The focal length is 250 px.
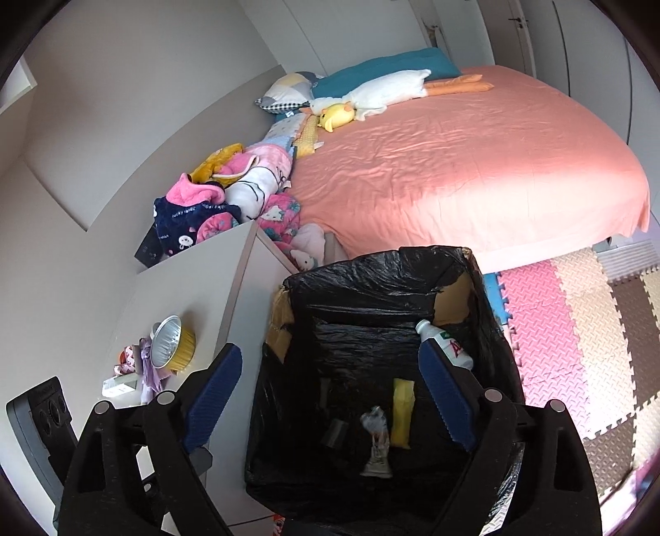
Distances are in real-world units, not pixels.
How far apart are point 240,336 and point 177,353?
97mm

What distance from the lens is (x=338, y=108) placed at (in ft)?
3.847

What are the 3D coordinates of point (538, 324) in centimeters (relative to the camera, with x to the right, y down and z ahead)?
(78.7, 17.8, 71.0)

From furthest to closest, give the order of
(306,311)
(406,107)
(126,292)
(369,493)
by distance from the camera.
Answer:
(406,107) → (126,292) → (306,311) → (369,493)

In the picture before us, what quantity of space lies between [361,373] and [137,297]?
576 millimetres

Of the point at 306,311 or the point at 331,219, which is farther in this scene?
the point at 331,219

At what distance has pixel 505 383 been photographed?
201 millimetres

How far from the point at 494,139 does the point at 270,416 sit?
1.075 meters

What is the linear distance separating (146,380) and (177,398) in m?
0.360

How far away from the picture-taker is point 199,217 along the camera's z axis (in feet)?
1.981

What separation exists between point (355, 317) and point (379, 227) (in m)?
0.392

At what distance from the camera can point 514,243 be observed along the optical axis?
717 millimetres

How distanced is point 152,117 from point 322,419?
116.3 cm

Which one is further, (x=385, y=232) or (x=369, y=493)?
(x=385, y=232)

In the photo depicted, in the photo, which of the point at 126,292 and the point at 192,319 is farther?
the point at 126,292

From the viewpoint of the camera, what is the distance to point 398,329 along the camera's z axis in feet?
1.635

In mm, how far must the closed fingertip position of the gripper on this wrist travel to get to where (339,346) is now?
390

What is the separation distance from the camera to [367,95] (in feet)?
3.768

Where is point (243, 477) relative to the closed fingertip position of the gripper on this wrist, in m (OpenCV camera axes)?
(-0.124, 0.244, 0.128)

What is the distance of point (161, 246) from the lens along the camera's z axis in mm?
698

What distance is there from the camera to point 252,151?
89.3 cm

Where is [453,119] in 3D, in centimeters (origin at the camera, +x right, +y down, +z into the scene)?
(54.2, -70.2, 86.6)

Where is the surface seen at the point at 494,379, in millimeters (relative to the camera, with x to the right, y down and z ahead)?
(187, 117, 228)

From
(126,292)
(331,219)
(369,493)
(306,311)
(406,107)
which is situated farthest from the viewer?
(406,107)

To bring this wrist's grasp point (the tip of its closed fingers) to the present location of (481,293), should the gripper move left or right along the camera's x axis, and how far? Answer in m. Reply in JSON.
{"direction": "right", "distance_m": 0.181}

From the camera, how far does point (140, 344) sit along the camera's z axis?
0.348 metres

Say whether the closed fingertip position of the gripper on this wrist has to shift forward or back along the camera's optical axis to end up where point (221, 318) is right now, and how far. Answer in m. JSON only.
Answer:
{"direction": "forward", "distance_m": 0.188}
